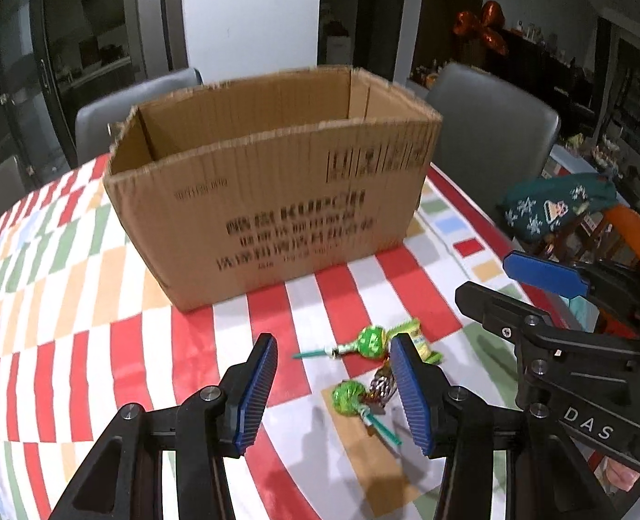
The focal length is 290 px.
Q1. How far back from the lens is the surface at x=565, y=383? Roughly is fine. Answer in a sentence.
A1. Along the camera's viewing axis, the surface at x=565, y=383 is 56 millimetres out.

Q2. Would you say the surface at x=479, y=77 lies more than 1000 millimetres from where the camera is?
A2. no

Q3. Can you tell how far the surface at x=478, y=424 is from the camera? Roughly is fine. Answer in a sentence.
A3. The surface at x=478, y=424 is at a depth of 56 millimetres.

Q4. Let me know the depth of the surface at x=277, y=186. Roughly is fine. Answer in a sentence.
A4. Measured from the camera, the surface at x=277, y=186 is 172 millimetres away.

Q5. am i right that the surface at x=398, y=337 is further from camera than the surface at x=561, y=318
A5. no

Q6. The surface at x=430, y=314 is how far from the camera? Roughly is fine. Answer in a sentence.
A6. Measured from the camera, the surface at x=430, y=314 is 243 millimetres away.

Q7. What's the 3D distance the surface at x=478, y=424 to the surface at x=561, y=318? Roughly is fine. Answer in a sentence.
A7. Between the surface at x=478, y=424 and the surface at x=561, y=318, the distance is 293 millimetres.

